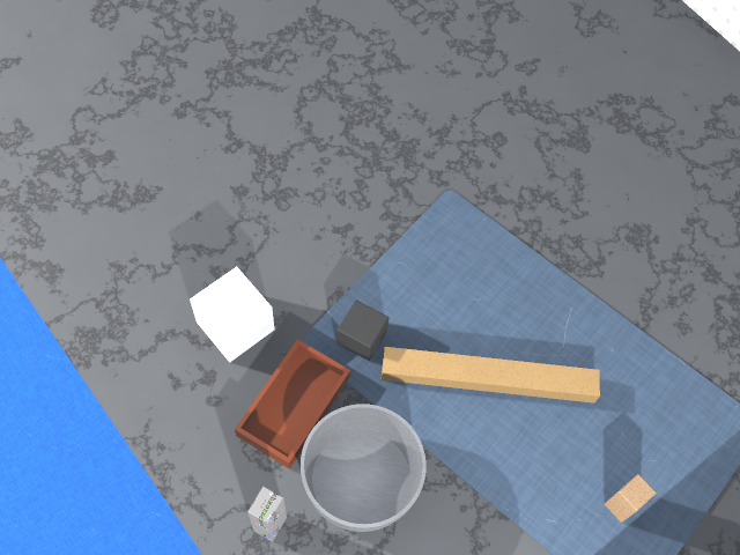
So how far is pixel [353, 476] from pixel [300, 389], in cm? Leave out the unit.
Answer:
10.3
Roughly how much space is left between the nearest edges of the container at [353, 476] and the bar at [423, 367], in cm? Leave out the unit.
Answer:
4.7
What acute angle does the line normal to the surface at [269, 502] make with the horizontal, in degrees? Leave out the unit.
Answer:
89
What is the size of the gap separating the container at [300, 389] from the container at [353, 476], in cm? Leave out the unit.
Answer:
0.8
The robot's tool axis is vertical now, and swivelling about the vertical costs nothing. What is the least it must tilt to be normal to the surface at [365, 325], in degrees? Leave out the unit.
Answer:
0
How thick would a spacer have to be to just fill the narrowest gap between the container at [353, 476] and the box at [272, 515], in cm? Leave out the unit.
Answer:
2.3
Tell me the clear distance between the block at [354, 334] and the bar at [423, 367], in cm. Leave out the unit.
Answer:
0.9
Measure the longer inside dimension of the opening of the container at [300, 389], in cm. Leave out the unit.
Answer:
10.2
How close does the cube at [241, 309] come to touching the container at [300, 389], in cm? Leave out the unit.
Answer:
3.2
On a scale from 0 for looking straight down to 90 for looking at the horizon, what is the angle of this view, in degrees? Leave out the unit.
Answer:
26
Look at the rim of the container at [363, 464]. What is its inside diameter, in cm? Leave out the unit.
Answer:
10.9
